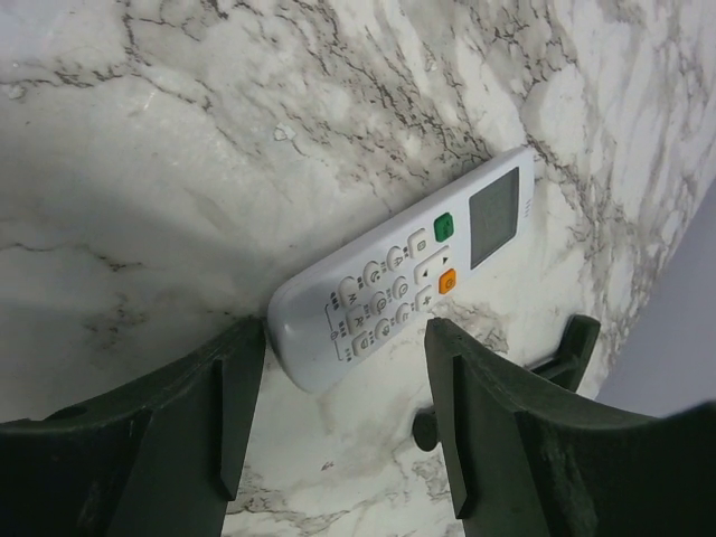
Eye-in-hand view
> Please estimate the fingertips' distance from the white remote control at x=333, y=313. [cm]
0.6cm.
